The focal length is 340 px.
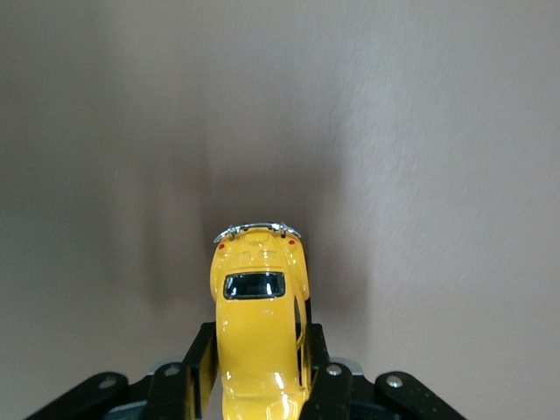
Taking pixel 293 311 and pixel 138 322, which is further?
pixel 138 322

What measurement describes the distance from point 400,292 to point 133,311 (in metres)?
0.145

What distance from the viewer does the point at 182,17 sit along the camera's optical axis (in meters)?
0.161

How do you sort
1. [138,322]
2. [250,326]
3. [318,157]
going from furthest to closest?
[138,322]
[318,157]
[250,326]

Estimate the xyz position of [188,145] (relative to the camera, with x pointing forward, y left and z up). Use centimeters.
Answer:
(17.1, 4.7, 3.4)

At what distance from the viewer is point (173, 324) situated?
18.7 centimetres

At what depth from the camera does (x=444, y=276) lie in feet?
0.568

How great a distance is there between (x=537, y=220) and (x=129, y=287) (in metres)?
0.214

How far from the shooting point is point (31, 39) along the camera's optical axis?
167 mm

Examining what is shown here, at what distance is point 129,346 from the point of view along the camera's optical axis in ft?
0.626

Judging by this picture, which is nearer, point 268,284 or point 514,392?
point 268,284

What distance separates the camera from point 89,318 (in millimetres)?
189

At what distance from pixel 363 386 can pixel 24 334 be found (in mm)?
194

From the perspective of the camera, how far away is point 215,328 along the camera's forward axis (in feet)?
0.505

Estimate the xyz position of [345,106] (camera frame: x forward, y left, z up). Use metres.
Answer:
(0.163, -0.030, 0.052)

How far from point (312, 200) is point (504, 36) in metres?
0.116

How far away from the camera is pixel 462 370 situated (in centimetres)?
18.1

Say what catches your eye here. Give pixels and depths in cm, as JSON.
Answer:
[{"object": "yellow beetle car", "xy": [259, 328], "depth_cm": 14.5}]
